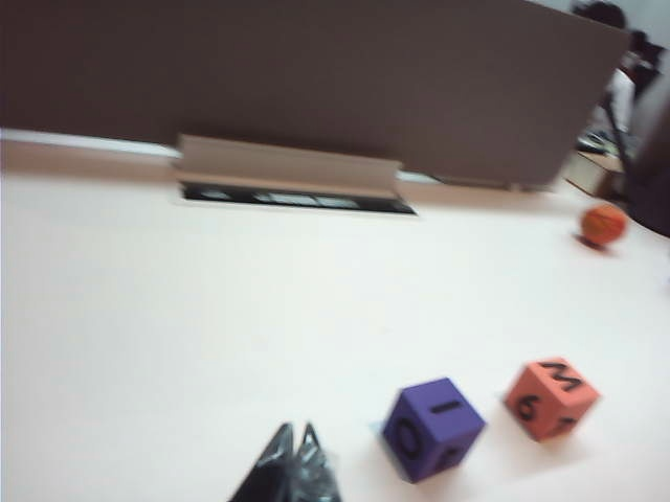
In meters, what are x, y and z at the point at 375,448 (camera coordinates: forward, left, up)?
(0.378, -0.025, -0.156)

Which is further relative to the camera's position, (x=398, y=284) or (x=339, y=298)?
(x=398, y=284)

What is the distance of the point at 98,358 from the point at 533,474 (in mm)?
368

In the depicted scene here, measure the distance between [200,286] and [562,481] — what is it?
37.9 cm

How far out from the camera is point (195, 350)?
418mm

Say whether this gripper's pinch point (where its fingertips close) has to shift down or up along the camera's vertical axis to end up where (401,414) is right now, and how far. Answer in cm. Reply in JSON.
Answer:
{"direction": "down", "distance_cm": 8.8}

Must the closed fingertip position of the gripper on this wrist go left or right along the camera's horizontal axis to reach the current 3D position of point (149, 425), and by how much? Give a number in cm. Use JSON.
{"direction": "left", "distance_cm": 13.2}

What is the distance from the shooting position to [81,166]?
65.0 cm

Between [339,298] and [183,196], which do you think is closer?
[339,298]

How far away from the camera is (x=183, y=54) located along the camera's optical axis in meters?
0.665

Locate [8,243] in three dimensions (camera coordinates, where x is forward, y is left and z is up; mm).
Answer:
(479, 336, 9)

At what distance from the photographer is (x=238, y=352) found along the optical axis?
1.404 feet

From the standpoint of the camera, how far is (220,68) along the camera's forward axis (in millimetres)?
689

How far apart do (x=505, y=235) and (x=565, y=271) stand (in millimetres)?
113

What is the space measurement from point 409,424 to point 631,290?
57.8 cm

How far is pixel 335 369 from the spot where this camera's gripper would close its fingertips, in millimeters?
353

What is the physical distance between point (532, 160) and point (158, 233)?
769 mm

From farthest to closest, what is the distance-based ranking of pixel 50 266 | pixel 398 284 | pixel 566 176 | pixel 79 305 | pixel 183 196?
pixel 566 176 > pixel 183 196 > pixel 398 284 > pixel 50 266 > pixel 79 305

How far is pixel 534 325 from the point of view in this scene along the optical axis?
593 mm

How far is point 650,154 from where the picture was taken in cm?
107.3

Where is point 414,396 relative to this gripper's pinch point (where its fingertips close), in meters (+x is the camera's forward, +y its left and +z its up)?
(0.271, -0.063, -0.073)

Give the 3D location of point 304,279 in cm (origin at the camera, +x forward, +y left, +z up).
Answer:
(55.4, 4.6, -3.2)

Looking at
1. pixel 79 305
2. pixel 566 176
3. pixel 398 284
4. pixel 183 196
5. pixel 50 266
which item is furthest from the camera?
pixel 566 176

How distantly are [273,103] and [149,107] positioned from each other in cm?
18.1

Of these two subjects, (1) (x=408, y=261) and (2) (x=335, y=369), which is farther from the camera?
(1) (x=408, y=261)

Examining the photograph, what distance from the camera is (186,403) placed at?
1.211 ft

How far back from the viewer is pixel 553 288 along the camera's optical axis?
27.36 inches
